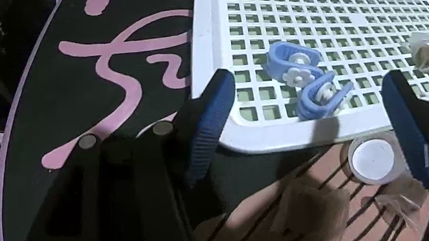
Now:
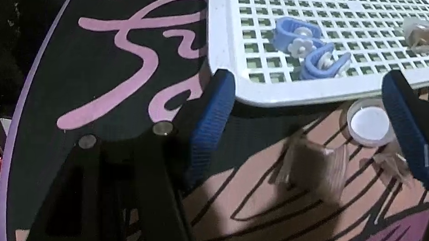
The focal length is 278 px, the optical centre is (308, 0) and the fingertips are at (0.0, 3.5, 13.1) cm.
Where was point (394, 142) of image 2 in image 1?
[399, 180]
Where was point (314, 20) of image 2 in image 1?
[313, 38]
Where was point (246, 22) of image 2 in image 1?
[237, 44]
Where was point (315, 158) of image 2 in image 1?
[313, 203]
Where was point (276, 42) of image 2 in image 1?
[269, 70]
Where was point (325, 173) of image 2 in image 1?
[324, 214]
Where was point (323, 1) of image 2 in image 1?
[322, 15]
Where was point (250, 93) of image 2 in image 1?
[239, 137]
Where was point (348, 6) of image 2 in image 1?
[350, 19]
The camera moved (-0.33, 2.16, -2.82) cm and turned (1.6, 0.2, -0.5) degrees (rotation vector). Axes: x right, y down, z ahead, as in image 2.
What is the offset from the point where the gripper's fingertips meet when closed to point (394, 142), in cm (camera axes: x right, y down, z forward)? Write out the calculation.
Match in image 1: (399, 180)
Lens distortion: too large to triangulate
Depth ≈ 17.3 cm
Right of the camera ≈ 6.1 cm
Down from the camera ≈ 10.1 cm
From the fingertips = (right, down, depth) - fingertips = (6.1, 10.1, 17.3) - (0.0, 3.5, 13.1) = (6.1, 6.6, 4.2) cm
Between the fingers? no
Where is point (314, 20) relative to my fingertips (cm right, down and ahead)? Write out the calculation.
Match in image 1: (313, 38)
Lens distortion: small
Corrected for the turn = (313, 38) rotated by (-1.6, -0.2, 0.5) degrees = (312, 46)
Disparity in y = 46 - 20 = 26 px
Pixels from centre = 46 - 0 = 46 px
Depth = (focal length · move down - pixels from centre · move ahead) / disparity = (278 · 2.16 - 46 · (-2.82)) / 26 = (600.48 - (-129.72)) / 26 = 730.2 / 26 = 28.1 cm
Right of the camera = (x - centre x) · depth / focal length = (314 - 308) · 28.1 / 278 = 0.6 cm
Down from the camera = (y - centre y) · depth / focal length = (20 - 0) · 28.1 / 278 = 2.0 cm
From the fingertips = (right, down, depth) - fingertips = (0.6, 2.0, 28.1) - (0.0, 3.5, 13.1) = (0.6, -1.5, 15.0) cm
Between the fingers? no
